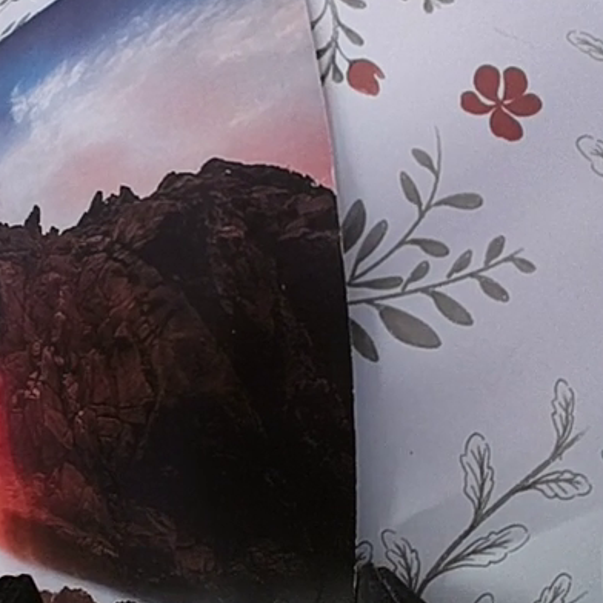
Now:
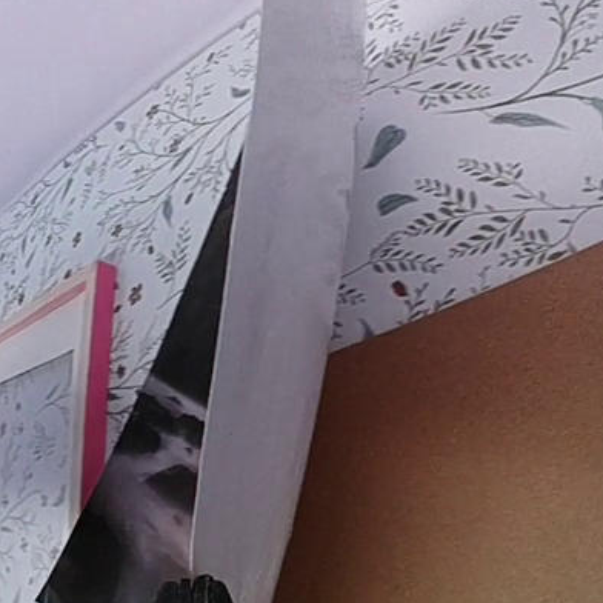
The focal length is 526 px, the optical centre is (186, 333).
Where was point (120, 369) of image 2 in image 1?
out of view
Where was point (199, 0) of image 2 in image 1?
out of view
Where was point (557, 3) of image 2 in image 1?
out of view
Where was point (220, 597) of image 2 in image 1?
on the gripper
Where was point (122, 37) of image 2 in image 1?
out of view
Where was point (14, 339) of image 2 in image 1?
out of view
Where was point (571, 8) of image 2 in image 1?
out of view
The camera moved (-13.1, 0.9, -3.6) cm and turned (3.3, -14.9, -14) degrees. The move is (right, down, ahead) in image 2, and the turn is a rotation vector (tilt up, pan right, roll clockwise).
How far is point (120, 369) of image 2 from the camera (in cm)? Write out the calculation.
Same point in image 1: out of view, so can't triangulate
Estimated depth ≈ 39.1 cm
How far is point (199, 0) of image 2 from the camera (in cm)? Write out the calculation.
Same point in image 1: out of view, so can't triangulate
Estimated depth ≈ 40.7 cm
